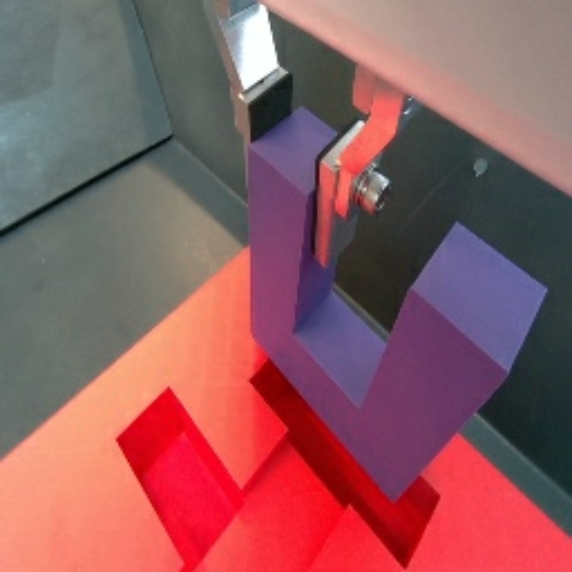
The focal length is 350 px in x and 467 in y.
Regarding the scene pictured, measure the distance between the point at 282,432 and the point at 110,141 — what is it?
0.329 m

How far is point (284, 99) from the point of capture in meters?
0.135

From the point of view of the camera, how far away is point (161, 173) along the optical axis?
39.0 centimetres

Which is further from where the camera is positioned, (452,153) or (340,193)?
(452,153)

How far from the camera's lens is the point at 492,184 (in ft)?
0.707

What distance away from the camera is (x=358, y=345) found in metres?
0.172

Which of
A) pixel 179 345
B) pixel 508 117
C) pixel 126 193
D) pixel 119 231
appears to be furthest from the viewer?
pixel 126 193

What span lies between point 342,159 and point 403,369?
0.058 metres

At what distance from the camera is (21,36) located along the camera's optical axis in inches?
13.82

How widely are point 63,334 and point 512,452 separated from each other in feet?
1.123

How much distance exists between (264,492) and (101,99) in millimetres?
367

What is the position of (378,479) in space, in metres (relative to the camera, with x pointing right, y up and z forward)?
(0.048, -0.071, 0.169)

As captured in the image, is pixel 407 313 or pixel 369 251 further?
pixel 369 251

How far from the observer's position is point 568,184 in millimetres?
61

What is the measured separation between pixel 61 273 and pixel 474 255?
1.072ft

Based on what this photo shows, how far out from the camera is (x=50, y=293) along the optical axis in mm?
298

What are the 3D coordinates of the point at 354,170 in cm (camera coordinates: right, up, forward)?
(2.3, 2.7, 10.8)

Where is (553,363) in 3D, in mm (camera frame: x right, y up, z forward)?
(170, -36, 215)

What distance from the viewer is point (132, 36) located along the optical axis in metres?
0.408

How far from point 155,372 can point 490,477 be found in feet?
0.611

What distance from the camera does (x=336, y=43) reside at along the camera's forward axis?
8.1 cm

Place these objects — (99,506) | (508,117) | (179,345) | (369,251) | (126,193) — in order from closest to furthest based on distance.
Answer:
(508,117), (99,506), (179,345), (369,251), (126,193)

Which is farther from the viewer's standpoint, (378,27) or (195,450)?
(195,450)
